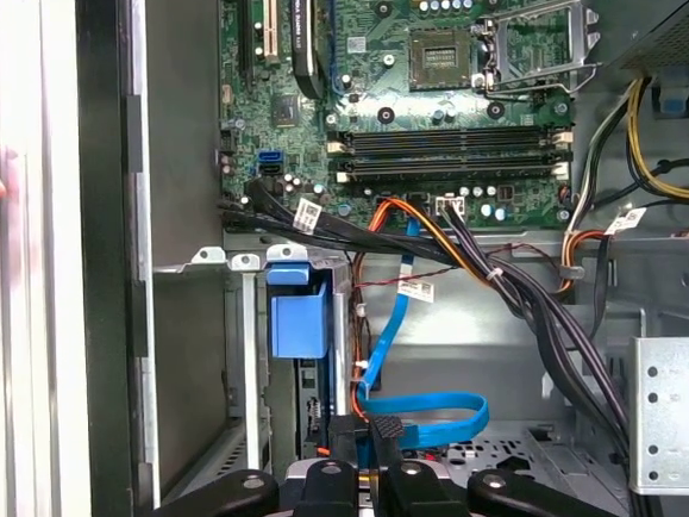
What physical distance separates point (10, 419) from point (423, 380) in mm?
344

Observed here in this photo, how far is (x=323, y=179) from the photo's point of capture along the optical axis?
33.9cm

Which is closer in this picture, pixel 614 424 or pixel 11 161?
pixel 614 424

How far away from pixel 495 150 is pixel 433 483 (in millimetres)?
261

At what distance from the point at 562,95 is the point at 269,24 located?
0.209 metres

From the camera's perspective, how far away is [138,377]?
0.195 m

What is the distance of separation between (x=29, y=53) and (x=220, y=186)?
0.695 feet

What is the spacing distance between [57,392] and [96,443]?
23.7 cm

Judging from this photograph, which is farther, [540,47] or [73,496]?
[73,496]

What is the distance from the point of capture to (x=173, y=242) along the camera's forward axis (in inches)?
10.12

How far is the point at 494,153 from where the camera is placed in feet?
1.072

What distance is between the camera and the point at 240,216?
29.5cm

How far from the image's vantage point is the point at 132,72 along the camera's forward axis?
193 millimetres

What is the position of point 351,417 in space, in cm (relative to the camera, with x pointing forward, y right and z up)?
(16.8, 0.2, -5.6)

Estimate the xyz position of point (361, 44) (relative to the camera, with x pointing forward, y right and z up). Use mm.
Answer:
(337, 12, 153)

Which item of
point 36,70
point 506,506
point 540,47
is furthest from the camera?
point 36,70

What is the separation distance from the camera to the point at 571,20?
30.9 centimetres

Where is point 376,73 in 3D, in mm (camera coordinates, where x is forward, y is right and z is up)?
(336, 23, 132)

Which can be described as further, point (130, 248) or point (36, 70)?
point (36, 70)

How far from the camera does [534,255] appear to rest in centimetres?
33.3

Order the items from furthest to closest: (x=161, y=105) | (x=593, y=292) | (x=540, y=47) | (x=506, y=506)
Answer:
(x=540, y=47) > (x=593, y=292) > (x=161, y=105) > (x=506, y=506)

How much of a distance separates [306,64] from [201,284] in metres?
0.154

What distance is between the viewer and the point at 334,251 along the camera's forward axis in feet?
0.972
